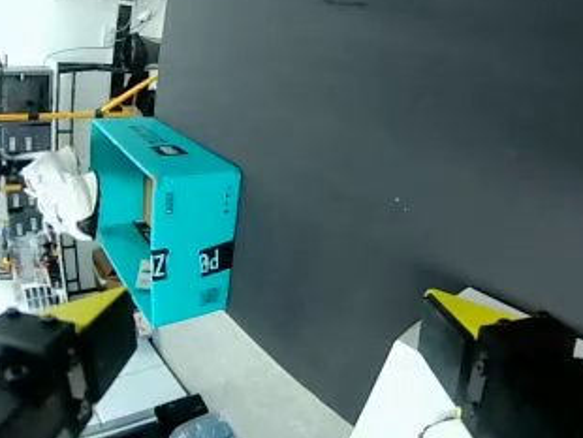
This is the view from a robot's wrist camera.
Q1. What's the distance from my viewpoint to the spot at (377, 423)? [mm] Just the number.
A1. 323

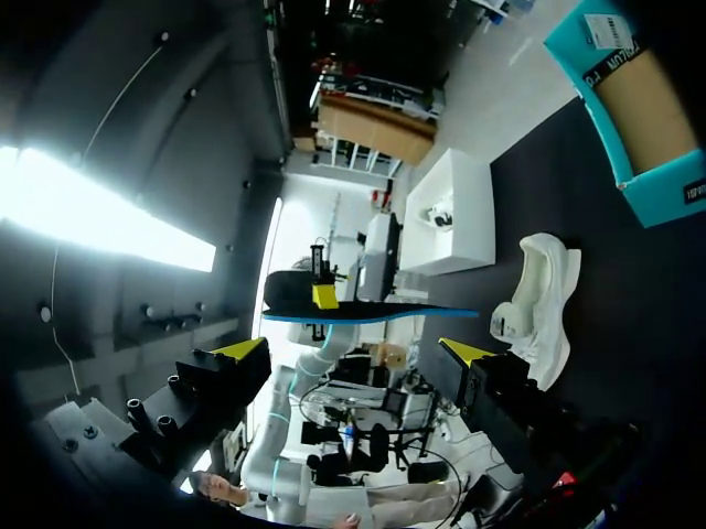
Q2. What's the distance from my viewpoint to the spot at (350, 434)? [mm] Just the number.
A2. 1605

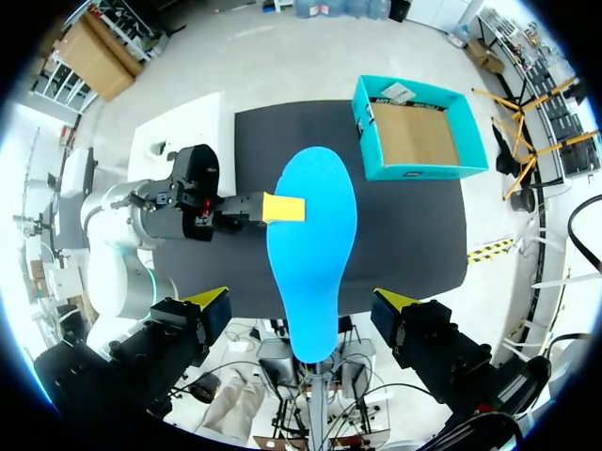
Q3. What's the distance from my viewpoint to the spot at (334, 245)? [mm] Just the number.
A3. 184

